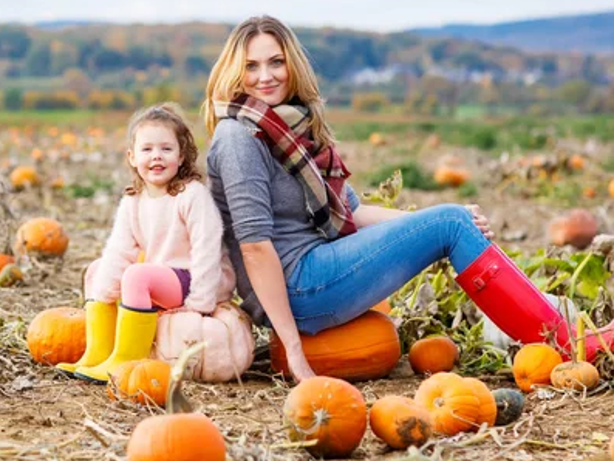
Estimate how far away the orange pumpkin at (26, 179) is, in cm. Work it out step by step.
Opposite edges: (9, 178), (40, 178)
Real span ≈ 29.0 cm
Span in pixels = 40 - 9 = 31 px
Focal length ≈ 1120 px
Depth = focal length * real span / span in pixels = 1120 * 29.0 / 31 = 1047.7 cm
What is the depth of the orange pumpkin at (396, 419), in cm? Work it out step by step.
Opposite edges: (368, 422), (431, 422)
Real span ≈ 19.0 cm
Span in pixels = 431 - 368 = 63 px
Depth = focal length * real span / span in pixels = 1120 * 19.0 / 63 = 337.8 cm
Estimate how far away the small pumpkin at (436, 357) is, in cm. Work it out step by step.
Opposite edges: (408, 355), (459, 355)
Real span ≈ 20.9 cm
Span in pixels = 459 - 408 = 51 px
Depth = focal length * real span / span in pixels = 1120 * 20.9 / 51 = 459.0 cm
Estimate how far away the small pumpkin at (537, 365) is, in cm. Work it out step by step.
Opposite edges: (512, 362), (562, 362)
Real span ≈ 19.2 cm
Span in pixels = 562 - 512 = 50 px
Depth = focal length * real span / span in pixels = 1120 * 19.2 / 50 = 430.1 cm
